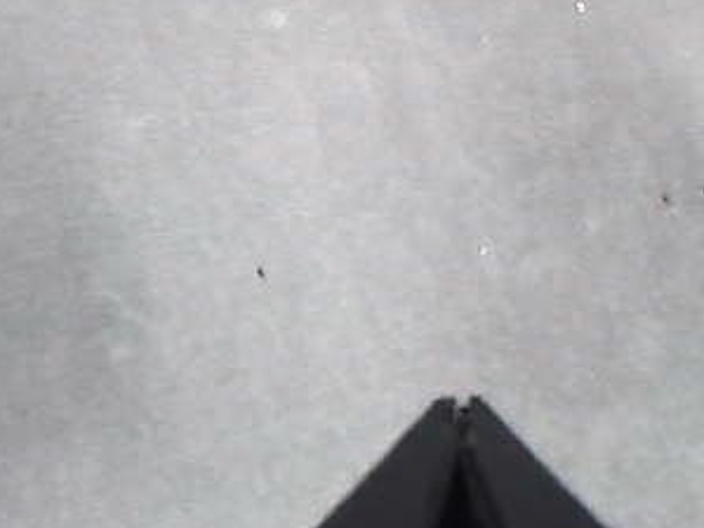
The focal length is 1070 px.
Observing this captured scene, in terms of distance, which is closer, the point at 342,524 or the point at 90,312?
the point at 342,524

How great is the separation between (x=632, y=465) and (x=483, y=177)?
0.125m

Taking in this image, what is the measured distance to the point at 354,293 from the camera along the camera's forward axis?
0.383 metres

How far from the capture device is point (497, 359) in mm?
396

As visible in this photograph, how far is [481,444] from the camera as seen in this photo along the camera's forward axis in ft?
0.377

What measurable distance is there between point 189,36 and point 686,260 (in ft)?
0.737

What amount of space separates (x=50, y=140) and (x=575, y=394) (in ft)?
0.686

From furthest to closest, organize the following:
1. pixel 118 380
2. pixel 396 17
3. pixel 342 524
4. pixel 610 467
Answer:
1. pixel 396 17
2. pixel 610 467
3. pixel 118 380
4. pixel 342 524

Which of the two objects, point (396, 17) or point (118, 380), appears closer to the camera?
point (118, 380)

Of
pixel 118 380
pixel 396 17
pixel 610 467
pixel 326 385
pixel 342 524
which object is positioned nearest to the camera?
pixel 342 524

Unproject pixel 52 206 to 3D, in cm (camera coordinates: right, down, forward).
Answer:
(-9.5, -1.9, 35.5)

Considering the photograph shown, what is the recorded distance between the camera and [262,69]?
40.3 cm

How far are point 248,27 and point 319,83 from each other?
3.4 centimetres

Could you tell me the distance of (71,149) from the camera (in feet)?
1.196

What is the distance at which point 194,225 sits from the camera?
1.215 feet

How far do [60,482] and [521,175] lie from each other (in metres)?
0.210

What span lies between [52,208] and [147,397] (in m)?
0.068

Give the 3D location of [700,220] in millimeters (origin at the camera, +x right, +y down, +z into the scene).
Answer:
(154, -19, 459)

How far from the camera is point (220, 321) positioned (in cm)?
36.2

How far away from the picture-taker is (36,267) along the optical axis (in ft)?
1.137

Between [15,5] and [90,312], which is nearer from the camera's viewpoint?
[90,312]

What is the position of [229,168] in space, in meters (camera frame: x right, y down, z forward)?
(-0.043, -0.034, 0.383)

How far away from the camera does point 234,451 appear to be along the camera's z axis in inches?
13.72
